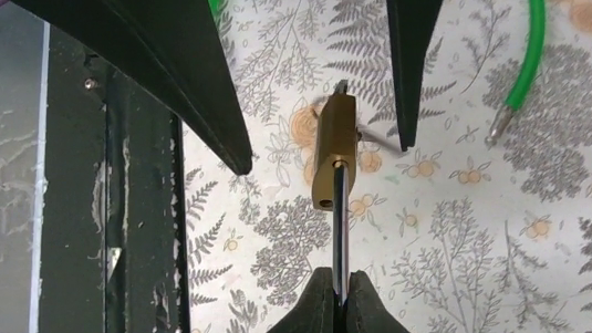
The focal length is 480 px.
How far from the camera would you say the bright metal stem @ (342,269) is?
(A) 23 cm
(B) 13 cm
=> (B) 13 cm
